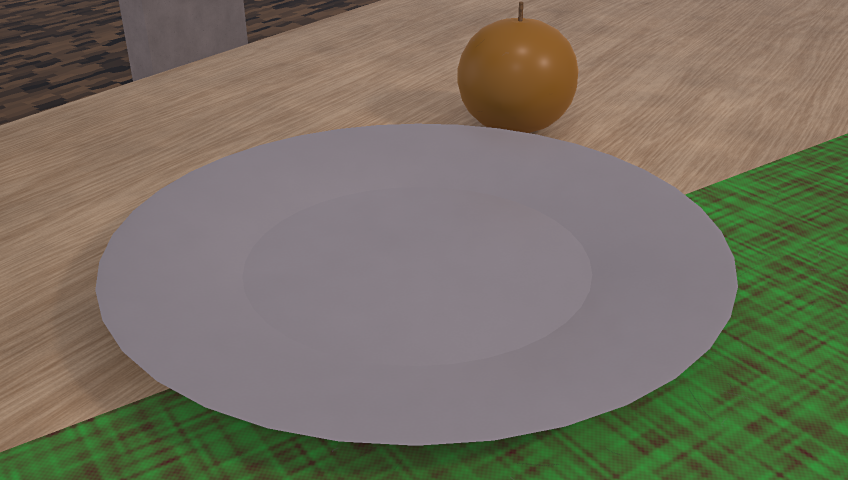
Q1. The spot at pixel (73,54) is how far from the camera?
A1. 294.9 cm

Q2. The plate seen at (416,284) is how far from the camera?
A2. 32.7 cm

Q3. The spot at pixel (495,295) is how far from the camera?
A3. 32.0 cm

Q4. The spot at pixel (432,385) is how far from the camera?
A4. 26.3 cm

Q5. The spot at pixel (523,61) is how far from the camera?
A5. 43.8 cm

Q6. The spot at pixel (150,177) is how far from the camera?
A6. 42.8 cm

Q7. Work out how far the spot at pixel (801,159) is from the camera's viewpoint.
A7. 44.4 cm

